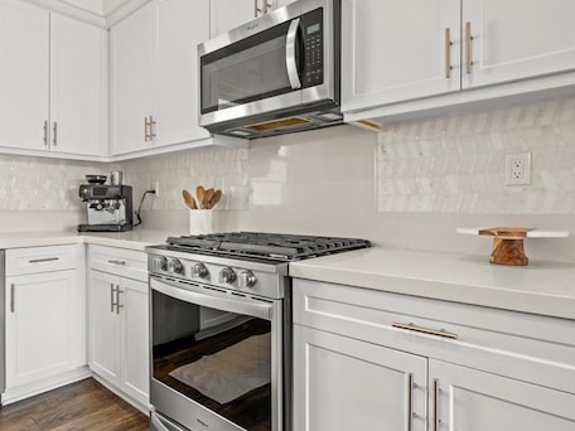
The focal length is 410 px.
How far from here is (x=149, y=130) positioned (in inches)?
98.6

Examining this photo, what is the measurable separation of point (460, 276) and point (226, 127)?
51.6 inches

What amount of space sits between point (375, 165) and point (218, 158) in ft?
3.38

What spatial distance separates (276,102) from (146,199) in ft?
5.44

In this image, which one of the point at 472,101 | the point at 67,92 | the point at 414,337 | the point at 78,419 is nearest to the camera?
the point at 414,337

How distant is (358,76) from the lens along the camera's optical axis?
1.61m

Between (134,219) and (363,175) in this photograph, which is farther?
(134,219)

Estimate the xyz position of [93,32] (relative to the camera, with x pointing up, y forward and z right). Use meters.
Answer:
(1.31, 2.78, -1.38)

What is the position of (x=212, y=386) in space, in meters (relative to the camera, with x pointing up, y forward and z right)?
(-0.67, 1.61, -0.30)

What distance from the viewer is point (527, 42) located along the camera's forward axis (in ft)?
4.21

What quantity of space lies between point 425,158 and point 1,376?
7.75 ft

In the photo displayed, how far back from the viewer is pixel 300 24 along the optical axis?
165cm

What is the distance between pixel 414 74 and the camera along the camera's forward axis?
148 cm

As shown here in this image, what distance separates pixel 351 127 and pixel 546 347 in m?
1.24

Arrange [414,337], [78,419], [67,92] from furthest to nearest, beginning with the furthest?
[67,92] > [78,419] > [414,337]

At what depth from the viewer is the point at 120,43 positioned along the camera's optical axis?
274 cm

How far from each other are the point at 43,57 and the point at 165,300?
190 centimetres

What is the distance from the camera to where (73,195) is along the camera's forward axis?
2.98 metres

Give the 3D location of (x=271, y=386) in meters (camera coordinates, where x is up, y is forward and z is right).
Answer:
(-0.58, 1.41, -0.06)

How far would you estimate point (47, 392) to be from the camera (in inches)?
89.5

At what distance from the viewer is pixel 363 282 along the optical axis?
122 centimetres

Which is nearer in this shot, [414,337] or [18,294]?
[414,337]

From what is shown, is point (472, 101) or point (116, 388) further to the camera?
point (116, 388)
